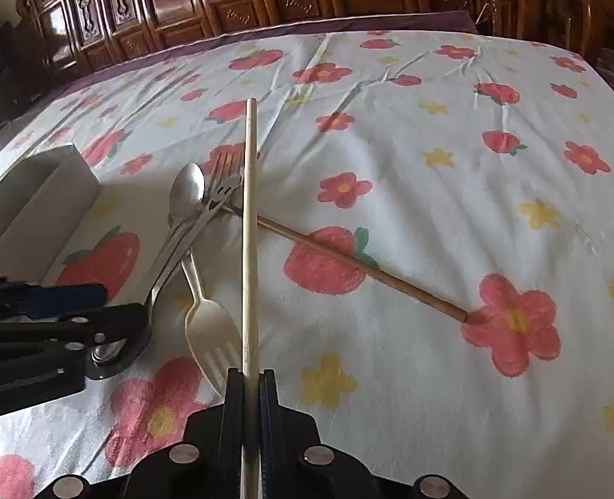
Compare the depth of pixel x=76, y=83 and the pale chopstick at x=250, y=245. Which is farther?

pixel x=76, y=83

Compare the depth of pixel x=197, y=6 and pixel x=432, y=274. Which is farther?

pixel x=197, y=6

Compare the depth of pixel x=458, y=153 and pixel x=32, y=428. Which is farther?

pixel x=458, y=153

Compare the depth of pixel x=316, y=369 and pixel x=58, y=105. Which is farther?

pixel x=58, y=105

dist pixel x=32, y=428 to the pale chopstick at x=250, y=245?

17.7 cm

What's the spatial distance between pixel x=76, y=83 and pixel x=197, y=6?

67.0 cm

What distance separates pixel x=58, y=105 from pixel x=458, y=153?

81.9 cm

